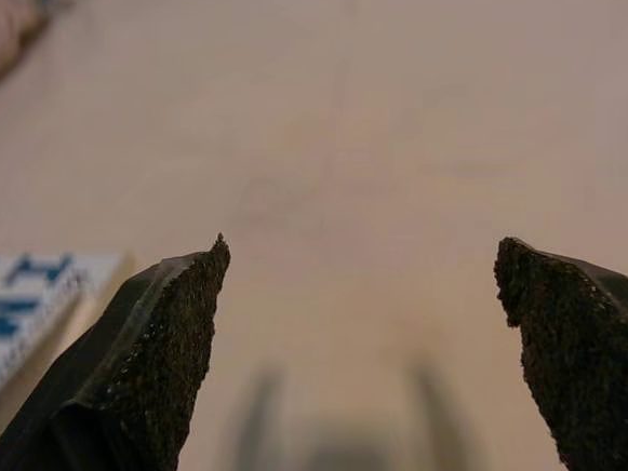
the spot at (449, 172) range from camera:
0.27 metres
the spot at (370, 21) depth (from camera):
0.43 metres
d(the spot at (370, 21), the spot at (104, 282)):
0.35 metres
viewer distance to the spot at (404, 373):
0.19 metres
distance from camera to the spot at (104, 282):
0.25 metres
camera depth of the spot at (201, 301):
0.09 metres
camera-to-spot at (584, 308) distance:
0.07 metres
